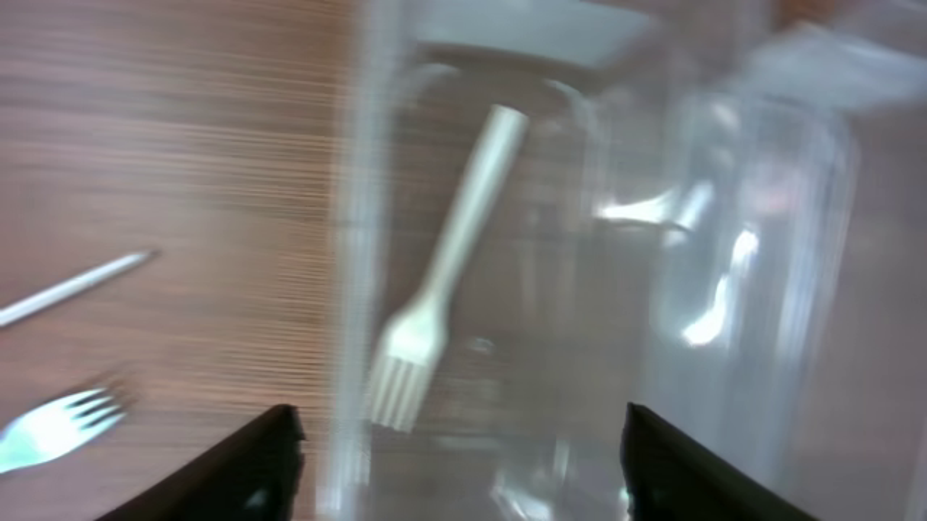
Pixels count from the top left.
lateral correction for the white fork at x=413, y=337 = left
distance from camera to the white fork at x=413, y=337 (metres) = 0.25
